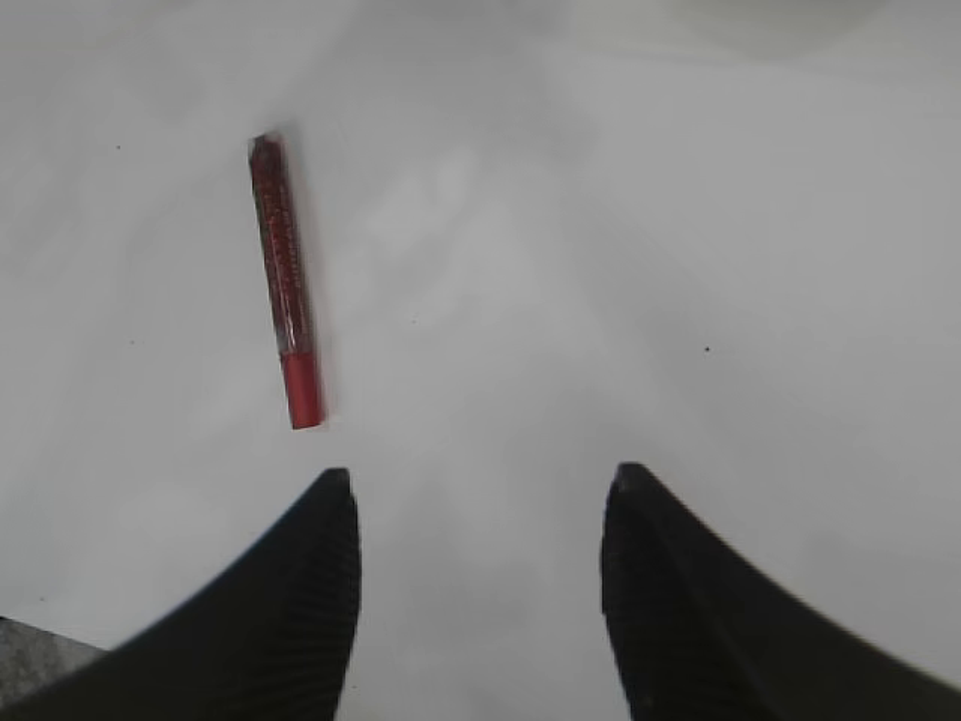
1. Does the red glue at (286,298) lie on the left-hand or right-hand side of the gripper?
left
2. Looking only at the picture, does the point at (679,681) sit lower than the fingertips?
yes
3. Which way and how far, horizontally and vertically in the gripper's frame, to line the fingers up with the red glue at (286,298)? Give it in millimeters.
left: 79 millimeters and down: 45 millimeters
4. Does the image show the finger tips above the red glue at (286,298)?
no
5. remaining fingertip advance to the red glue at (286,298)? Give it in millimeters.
198 millimeters
